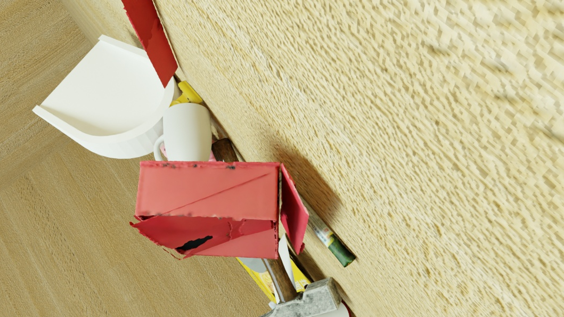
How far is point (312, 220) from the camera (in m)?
0.534
